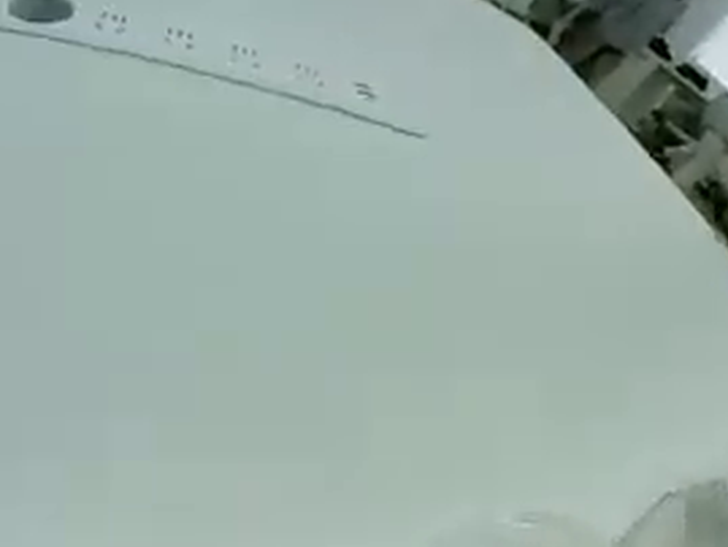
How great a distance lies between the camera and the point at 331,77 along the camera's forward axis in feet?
1.169

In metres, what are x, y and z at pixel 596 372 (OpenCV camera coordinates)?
(0.112, 0.048, 0.257)

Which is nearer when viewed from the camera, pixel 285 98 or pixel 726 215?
pixel 285 98

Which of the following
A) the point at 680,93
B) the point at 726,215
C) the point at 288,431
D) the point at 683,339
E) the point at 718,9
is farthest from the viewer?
the point at 718,9

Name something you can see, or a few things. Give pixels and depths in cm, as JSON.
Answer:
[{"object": "table", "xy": [82, 358], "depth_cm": 14.9}]

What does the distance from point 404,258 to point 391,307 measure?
0.034 meters

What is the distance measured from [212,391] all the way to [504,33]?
0.769m

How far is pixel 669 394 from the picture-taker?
0.276 metres

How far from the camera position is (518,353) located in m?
0.241

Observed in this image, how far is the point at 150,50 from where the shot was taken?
0.278m

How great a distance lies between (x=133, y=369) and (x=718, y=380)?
0.341 metres

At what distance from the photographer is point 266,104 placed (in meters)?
0.294

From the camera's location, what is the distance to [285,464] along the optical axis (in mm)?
155

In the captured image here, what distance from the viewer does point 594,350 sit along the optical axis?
0.271 meters

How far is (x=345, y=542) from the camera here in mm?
143

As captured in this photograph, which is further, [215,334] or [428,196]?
[428,196]

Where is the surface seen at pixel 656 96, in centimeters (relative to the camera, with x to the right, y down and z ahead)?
(218.2, -145.7, 392.4)

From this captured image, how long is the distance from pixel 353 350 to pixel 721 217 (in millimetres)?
4067
